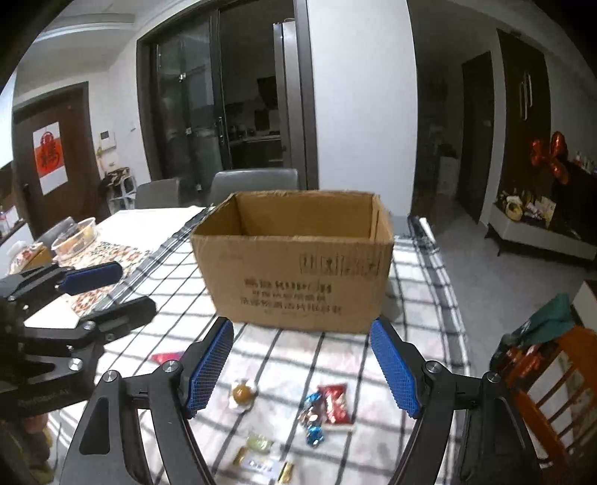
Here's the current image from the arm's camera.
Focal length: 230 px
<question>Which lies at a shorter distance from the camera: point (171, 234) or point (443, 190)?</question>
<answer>Point (171, 234)</answer>
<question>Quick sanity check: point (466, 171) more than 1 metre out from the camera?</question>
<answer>Yep</answer>
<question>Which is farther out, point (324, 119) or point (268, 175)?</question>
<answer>Point (324, 119)</answer>
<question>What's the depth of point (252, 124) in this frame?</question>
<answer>Around 3.41 metres</answer>
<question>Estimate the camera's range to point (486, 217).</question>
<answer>Around 1.89 metres</answer>
